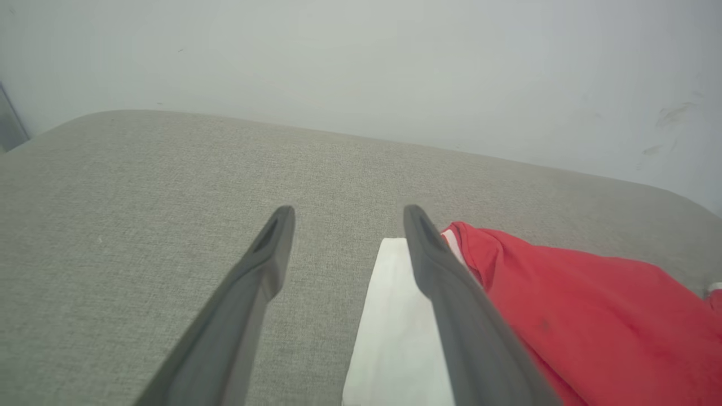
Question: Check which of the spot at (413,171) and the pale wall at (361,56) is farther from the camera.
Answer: Farther: the pale wall at (361,56)

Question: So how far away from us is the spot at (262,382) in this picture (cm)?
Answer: Looks like 15 centimeters.

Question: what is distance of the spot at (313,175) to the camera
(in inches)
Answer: Roughly 12 inches.

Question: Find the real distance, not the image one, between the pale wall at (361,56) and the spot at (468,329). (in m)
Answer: Roughly 0.53 meters.

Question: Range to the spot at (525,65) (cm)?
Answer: I'd estimate 52 centimeters.

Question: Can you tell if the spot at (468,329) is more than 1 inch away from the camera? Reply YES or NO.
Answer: YES

